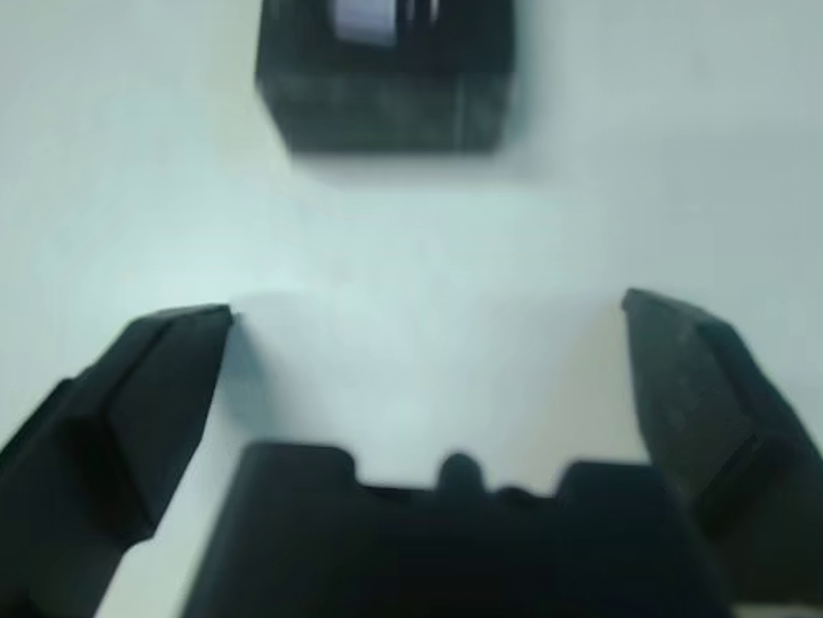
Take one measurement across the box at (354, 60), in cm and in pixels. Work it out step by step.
Physical size ≈ 5.9 cm
Edge pixels: (257, 60), (513, 60)
Apparent size = 513 − 257 = 256 px
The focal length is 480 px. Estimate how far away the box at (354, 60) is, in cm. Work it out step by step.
Distance = focal length × physical size / apparent size = 480 × 5.9 / 256 = 11.1 cm
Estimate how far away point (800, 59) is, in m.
0.13
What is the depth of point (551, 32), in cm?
13.6
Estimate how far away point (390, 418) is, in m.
0.12
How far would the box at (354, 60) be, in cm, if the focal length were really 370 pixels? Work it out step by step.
Distance = focal length × physical size / apparent size = 370 × 5.9 / 256 = 8.5 cm
